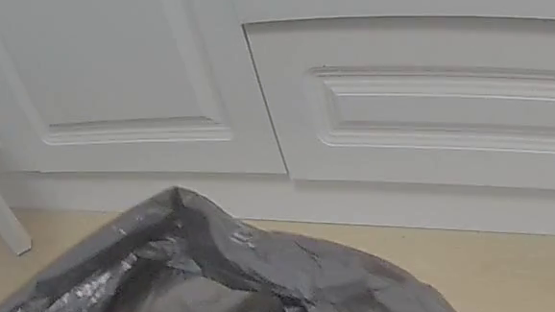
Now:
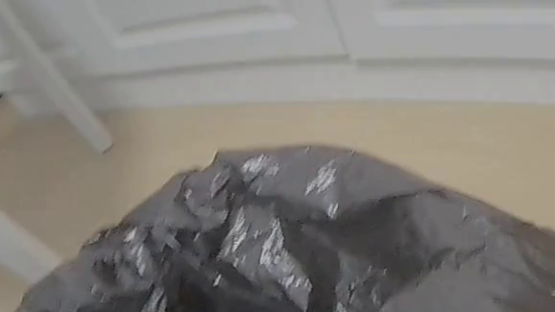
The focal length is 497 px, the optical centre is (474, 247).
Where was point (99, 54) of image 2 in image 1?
[25, 149]
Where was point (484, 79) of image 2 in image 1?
[428, 204]
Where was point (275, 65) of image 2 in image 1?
[209, 179]
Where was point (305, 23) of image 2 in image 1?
[245, 138]
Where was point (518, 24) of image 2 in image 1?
[466, 150]
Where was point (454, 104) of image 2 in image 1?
[396, 229]
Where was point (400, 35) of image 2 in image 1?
[344, 156]
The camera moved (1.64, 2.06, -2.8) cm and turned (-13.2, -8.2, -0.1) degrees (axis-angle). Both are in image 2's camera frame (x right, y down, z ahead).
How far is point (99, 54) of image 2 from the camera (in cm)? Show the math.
Same point in image 1: (25, 149)
Lens distortion: too large to triangulate
Depth ≈ 58.6 cm
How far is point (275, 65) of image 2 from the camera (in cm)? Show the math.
Same point in image 1: (209, 179)
Lens distortion: too large to triangulate
Depth ≈ 58.4 cm
